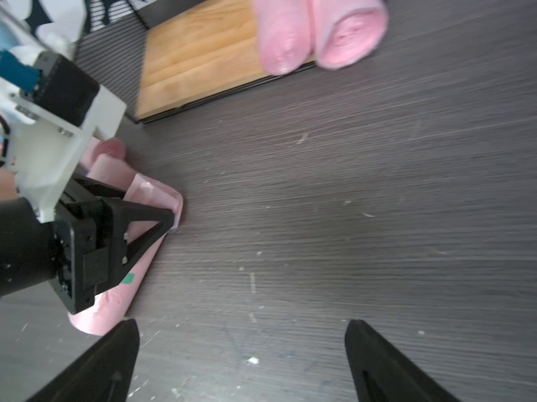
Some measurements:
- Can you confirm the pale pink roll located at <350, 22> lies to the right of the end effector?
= yes
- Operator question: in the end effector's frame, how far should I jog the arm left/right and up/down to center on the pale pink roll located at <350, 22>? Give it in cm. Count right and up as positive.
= [8.0, 12.7]
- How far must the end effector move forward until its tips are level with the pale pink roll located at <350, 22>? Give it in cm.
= 15.5
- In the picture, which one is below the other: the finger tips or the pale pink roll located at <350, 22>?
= the finger tips
